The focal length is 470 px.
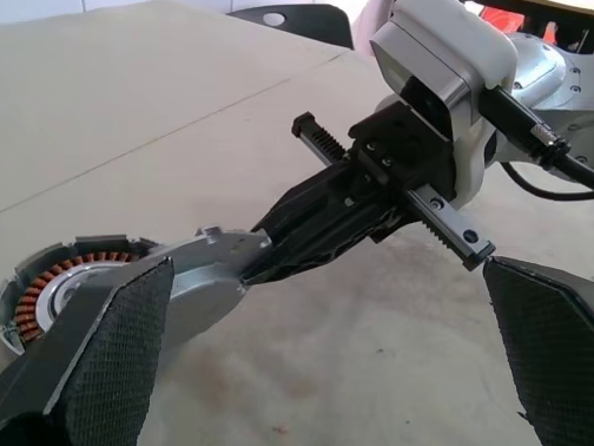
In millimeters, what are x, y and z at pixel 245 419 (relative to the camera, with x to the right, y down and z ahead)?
(-22, 84, 195)

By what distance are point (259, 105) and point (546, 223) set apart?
11.25 inches

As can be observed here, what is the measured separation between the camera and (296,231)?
0.637ft

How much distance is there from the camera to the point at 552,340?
0.08 m

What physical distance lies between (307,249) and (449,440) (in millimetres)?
106

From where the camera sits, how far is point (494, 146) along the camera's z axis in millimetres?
221

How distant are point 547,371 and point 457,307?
0.665 ft

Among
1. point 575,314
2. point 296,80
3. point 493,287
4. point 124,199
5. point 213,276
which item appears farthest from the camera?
point 296,80

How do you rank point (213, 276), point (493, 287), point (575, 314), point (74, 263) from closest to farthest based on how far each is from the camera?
point (575, 314)
point (493, 287)
point (213, 276)
point (74, 263)

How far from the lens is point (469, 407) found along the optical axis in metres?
0.22

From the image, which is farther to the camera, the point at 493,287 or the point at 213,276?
the point at 213,276

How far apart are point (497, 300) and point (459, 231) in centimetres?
9.4

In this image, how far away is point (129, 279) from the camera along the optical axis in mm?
80

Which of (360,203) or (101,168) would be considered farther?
(101,168)

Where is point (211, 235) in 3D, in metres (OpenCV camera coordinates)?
(-0.031, 0.005, 0.166)

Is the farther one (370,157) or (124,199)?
(124,199)

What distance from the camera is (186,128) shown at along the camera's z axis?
16.15 inches

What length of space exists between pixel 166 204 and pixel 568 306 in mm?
272

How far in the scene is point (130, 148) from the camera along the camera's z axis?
36.9 cm

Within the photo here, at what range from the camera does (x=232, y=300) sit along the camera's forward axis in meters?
0.20

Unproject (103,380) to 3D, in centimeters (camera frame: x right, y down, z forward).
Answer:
(-2.8, 2.3, 6.6)

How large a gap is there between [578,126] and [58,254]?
0.27 m

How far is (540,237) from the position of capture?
1.119 feet
